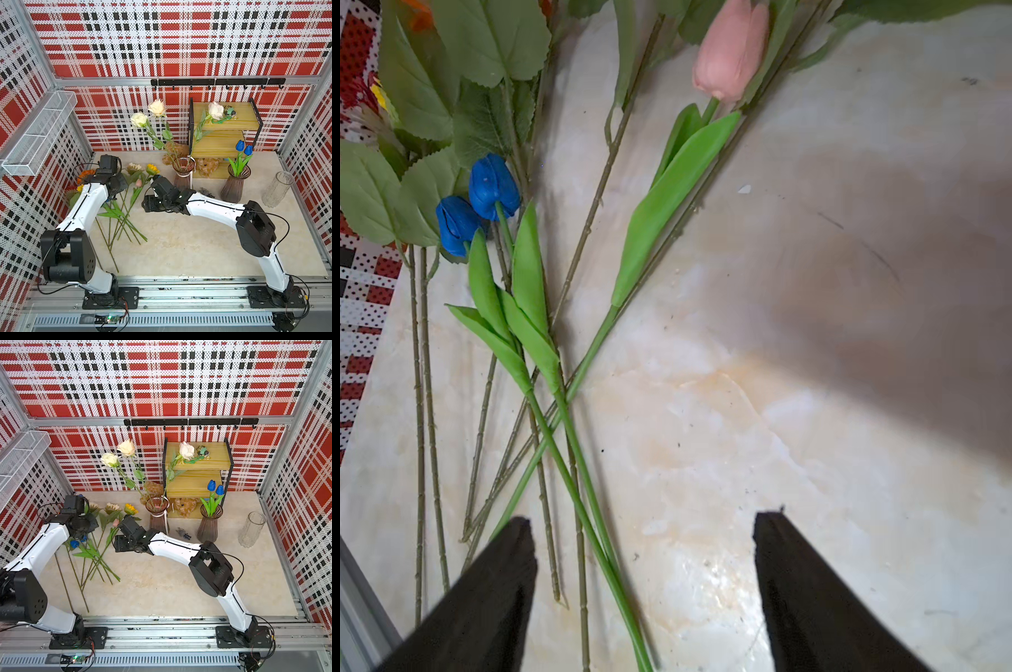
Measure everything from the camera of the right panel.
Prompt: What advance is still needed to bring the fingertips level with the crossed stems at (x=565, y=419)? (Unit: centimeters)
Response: 12.3 cm

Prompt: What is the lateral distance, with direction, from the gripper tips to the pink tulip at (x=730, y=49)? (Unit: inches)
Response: 1.7 in to the right

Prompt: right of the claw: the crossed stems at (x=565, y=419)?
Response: no

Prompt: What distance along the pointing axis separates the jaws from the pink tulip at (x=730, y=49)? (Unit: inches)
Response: 6.4 in

